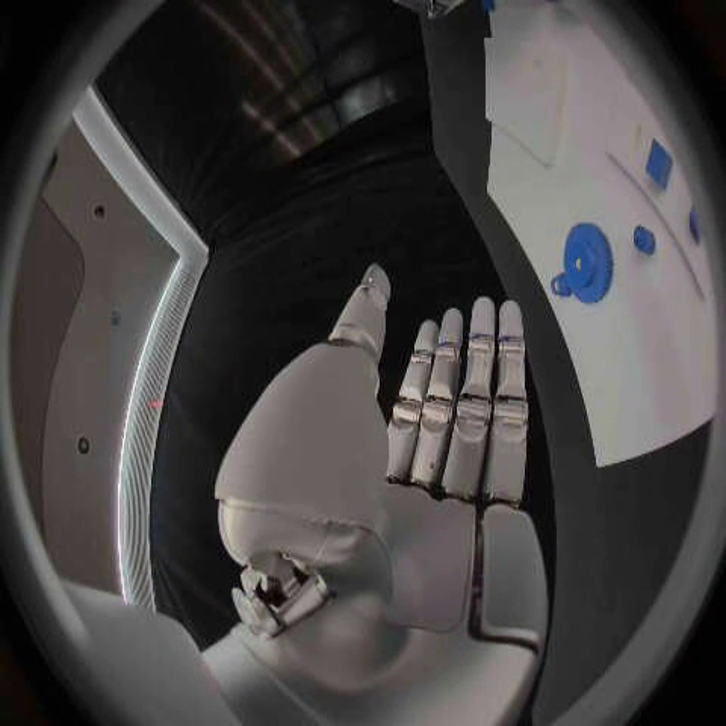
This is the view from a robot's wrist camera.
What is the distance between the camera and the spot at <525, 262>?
Approx. 0.226 meters.
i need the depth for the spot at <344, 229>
Approx. 0.891 meters.
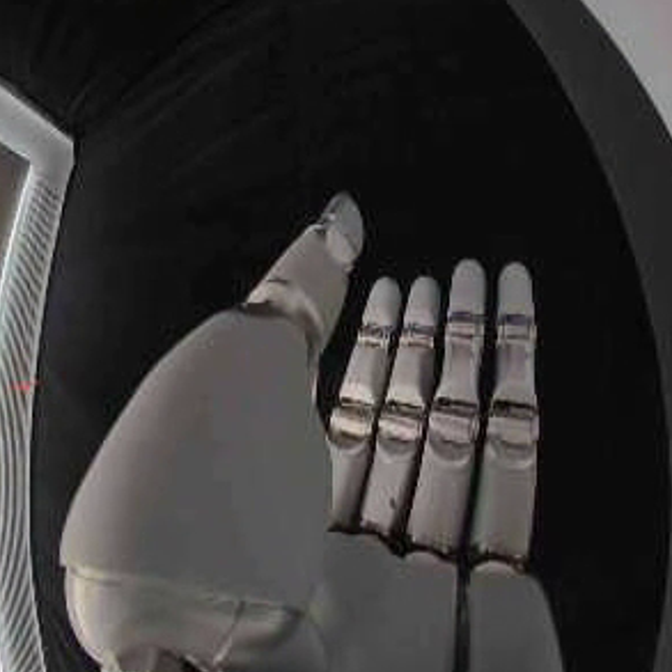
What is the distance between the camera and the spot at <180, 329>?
Approx. 0.737 meters.
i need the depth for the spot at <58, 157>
Approx. 1.191 meters.
